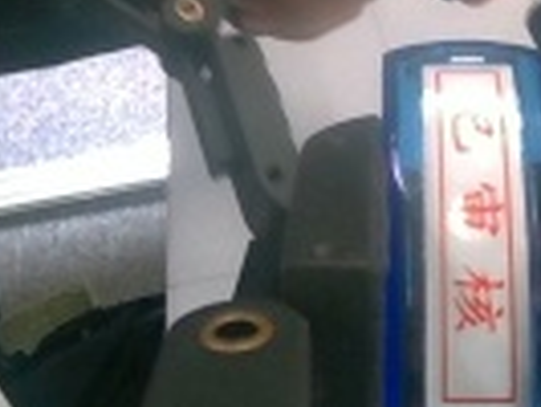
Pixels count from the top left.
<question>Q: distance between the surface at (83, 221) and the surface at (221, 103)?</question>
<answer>4.4 feet or so.</answer>
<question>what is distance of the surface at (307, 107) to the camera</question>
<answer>Depth: 1.3 feet.</answer>
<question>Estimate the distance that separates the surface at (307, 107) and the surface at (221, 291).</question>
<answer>~0.4 feet</answer>
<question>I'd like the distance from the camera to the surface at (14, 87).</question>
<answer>Its depth is about 5.9 feet.</answer>
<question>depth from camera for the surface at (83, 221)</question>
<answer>Around 4.9 feet.</answer>
